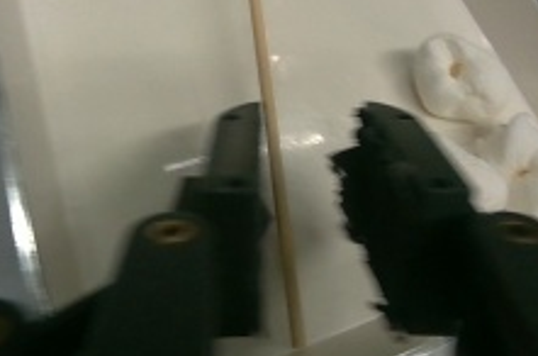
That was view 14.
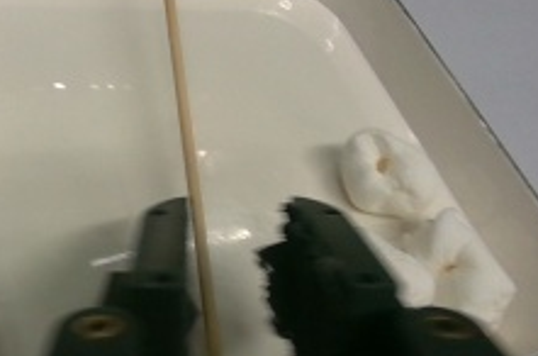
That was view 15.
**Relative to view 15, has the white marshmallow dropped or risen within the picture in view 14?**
risen

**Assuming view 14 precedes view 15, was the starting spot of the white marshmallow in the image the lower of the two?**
no

